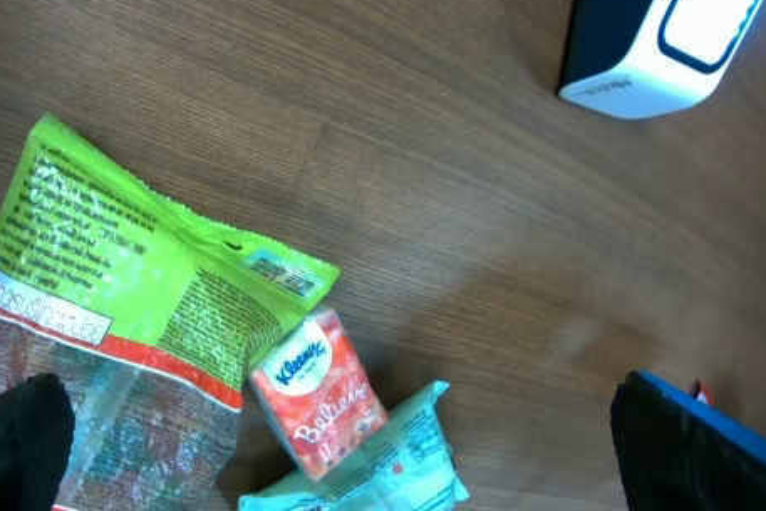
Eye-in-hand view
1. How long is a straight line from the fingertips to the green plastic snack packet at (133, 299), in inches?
roughly 5.5 inches
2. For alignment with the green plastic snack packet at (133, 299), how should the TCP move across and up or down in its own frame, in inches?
left: 3.2 inches, down: 2.0 inches
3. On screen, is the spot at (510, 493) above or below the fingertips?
below
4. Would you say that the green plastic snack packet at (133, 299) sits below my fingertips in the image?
no
